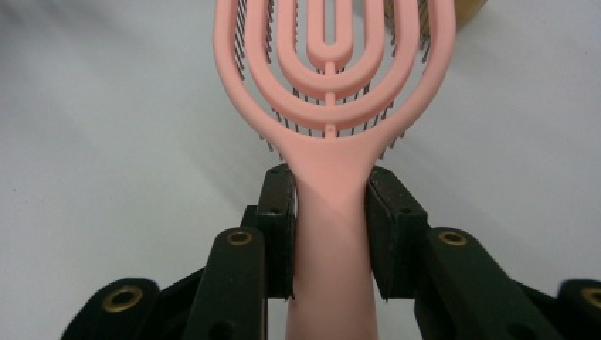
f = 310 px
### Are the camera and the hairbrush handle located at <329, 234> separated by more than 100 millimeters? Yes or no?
no

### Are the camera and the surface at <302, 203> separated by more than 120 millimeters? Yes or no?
no

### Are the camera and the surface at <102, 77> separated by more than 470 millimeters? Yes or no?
no

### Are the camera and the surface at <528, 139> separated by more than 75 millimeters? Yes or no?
yes

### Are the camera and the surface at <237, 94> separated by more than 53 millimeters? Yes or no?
yes

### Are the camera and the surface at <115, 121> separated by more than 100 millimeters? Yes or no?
yes

